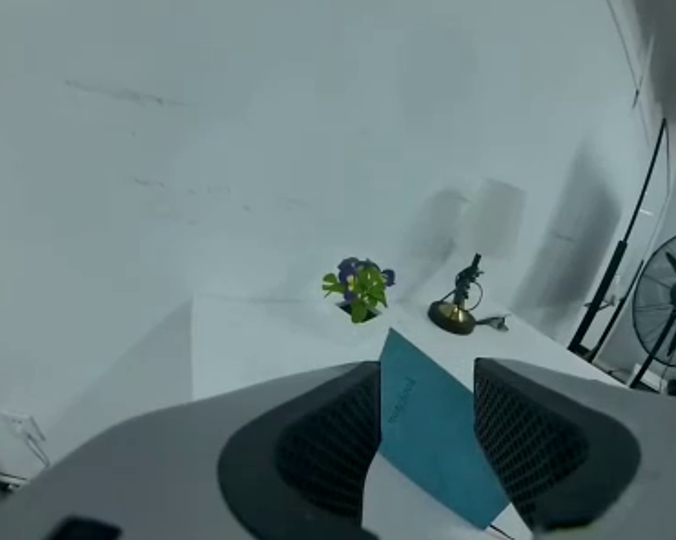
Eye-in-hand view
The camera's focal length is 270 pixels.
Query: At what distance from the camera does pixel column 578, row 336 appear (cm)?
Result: 87.8 cm.
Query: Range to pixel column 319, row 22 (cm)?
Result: 36.2 cm.
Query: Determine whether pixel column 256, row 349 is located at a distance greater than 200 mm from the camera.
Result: Yes.
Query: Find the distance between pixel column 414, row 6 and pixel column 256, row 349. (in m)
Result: 0.687 m.
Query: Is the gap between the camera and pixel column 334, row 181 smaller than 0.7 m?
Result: Yes.
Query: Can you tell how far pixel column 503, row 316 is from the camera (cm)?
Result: 73.9 cm.
